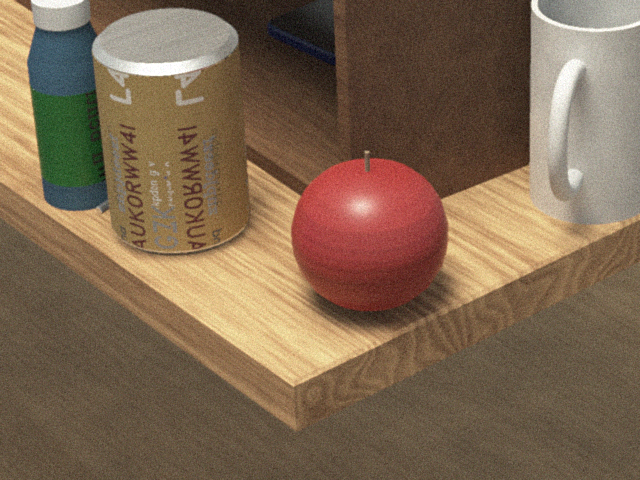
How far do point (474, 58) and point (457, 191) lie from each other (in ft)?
0.251

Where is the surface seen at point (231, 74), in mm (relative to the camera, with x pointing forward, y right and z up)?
(1035, -44, 83)

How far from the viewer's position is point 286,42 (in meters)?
1.257

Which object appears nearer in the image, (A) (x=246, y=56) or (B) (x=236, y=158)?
(B) (x=236, y=158)

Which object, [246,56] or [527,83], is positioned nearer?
[527,83]

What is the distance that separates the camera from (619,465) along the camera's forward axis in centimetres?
190.8

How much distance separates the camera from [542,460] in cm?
192.0

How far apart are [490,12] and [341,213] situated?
0.164 m

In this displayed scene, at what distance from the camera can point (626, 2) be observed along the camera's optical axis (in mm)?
1074

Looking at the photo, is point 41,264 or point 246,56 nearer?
point 246,56

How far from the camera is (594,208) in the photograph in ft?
3.522

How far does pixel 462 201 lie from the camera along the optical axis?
1105 millimetres

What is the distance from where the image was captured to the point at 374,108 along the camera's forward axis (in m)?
1.054

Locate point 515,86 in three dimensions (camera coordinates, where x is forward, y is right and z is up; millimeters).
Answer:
(1106, 105, 82)

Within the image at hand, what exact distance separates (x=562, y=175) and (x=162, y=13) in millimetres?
222

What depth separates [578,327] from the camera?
211.0cm

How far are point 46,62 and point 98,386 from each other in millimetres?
1014

